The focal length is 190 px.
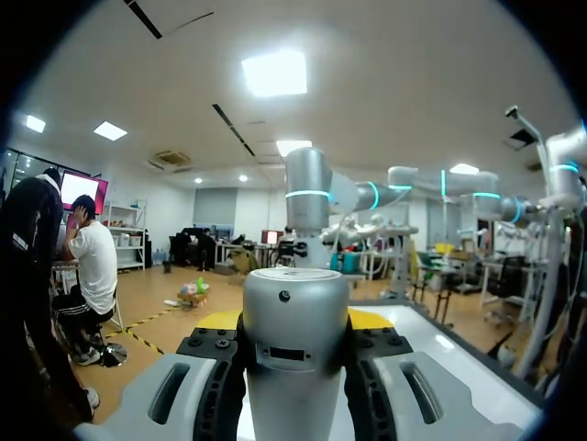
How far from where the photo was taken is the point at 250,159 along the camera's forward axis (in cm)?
383.9

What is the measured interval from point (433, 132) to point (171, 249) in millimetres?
6624

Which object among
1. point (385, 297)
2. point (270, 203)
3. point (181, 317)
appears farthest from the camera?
point (270, 203)

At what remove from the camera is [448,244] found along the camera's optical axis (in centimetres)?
375.9

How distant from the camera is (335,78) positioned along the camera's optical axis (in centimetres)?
155.8

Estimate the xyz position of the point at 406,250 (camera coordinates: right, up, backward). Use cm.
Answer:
(133.2, -28.2, -211.6)

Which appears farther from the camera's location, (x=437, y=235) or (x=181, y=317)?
(x=437, y=235)

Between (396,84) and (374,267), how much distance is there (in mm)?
4437

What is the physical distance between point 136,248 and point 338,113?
191.62 inches

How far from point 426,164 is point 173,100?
178.46 inches

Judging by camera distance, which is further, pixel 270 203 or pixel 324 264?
pixel 270 203

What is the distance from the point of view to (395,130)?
2386mm

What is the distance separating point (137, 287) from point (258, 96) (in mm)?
3502

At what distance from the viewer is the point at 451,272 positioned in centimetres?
163.9

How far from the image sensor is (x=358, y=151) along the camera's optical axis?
10.652 feet

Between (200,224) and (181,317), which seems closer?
(181,317)

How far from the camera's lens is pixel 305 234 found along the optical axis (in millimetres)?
420

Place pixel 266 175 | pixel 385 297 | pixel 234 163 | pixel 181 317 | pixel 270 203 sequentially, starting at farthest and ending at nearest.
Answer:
pixel 270 203
pixel 266 175
pixel 234 163
pixel 385 297
pixel 181 317

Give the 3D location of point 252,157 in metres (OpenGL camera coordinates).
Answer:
(-0.934, 1.429, -3.728)

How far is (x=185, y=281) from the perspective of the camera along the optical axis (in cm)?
336.5

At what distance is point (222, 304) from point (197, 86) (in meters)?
2.887

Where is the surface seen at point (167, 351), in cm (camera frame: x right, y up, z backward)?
(-112.8, -106.8, -113.1)

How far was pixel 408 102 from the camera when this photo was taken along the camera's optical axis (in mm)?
1682
